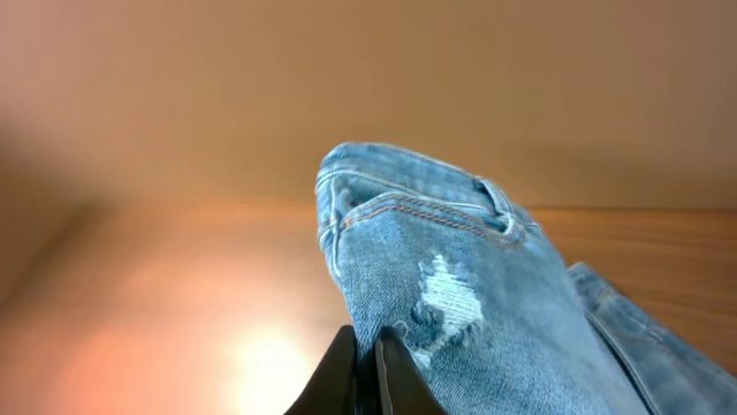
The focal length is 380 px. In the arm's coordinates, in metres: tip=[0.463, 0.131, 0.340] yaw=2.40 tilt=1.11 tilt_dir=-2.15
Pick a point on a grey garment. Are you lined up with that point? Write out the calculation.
Grey garment: at (684, 385)
Spot straight below the gripper: below the image
Offset right in the image ≈ 0.166 m
Offset up in the image ≈ 0.037 m
Image right, in the arm's axes = (cos(yaw), sin(yaw)) = (cos(2.40), sin(2.40)) = (-0.737, 0.675)
Image up, in the arm's axes = (-sin(yaw), cos(yaw)) = (-0.675, -0.737)
Move = offset right × image right + offset up × image up = 0.166 × (-0.737, 0.675) + 0.037 × (-0.675, -0.737) = (-0.147, 0.085) m
Target = tip + move = (0.463, 0.131) + (-0.147, 0.085) = (0.316, 0.216) m
Distance to move = √((-0.147)² + 0.085²) = 0.170 m
Lined up (within 0.02 m)? 0.170 ≥ 0.02, so no
